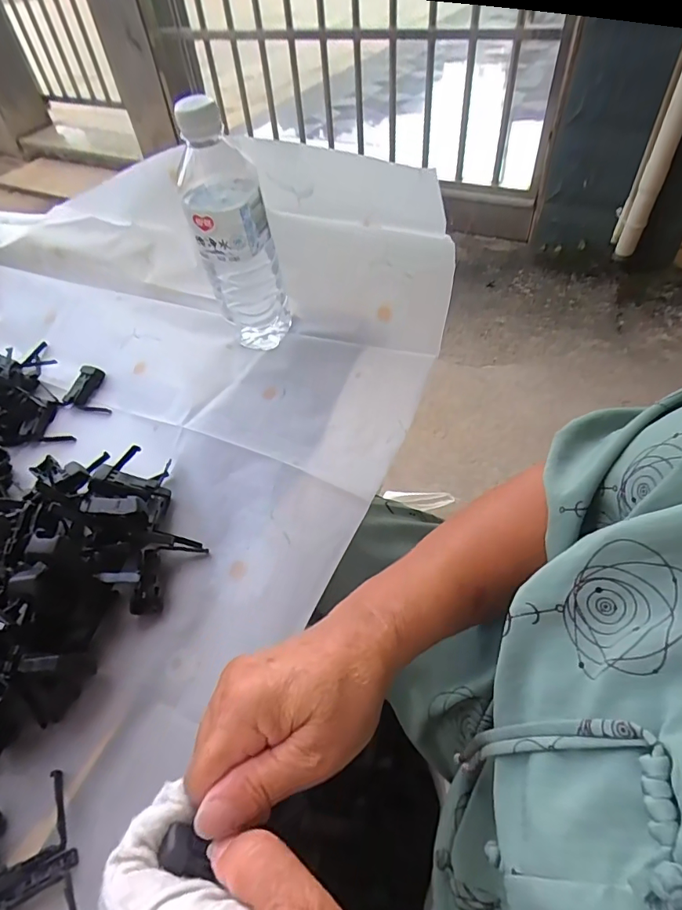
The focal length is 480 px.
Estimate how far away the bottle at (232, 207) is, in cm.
44.0
